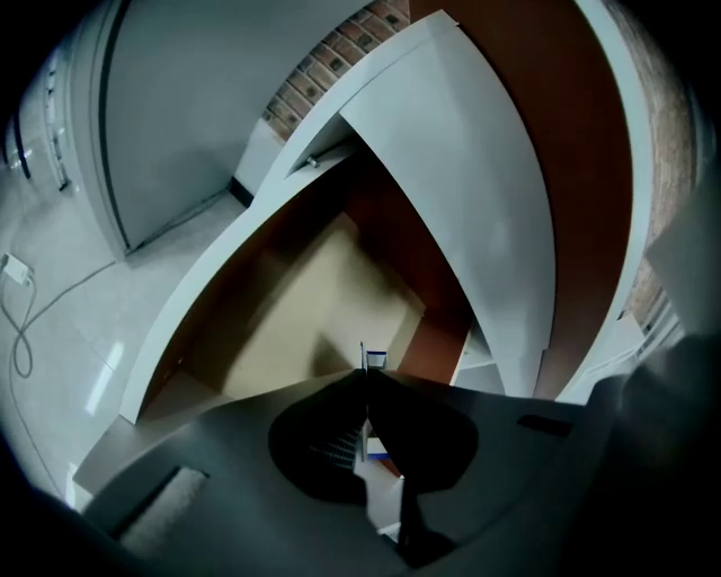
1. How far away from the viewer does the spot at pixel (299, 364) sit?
18.8 centimetres
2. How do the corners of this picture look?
Dark, with heavy vignetting
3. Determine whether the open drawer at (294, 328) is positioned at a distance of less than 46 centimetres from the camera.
Yep
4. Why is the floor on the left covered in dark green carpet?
The floor on the left isn't carpeted; it's a pale, shiny hard surface.
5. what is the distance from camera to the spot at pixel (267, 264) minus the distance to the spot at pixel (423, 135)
10.5 centimetres
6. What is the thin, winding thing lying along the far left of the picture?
A cable
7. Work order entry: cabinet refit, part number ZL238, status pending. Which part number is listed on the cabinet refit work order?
The part number listed is ZL238.
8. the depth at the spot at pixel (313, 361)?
19.8 centimetres
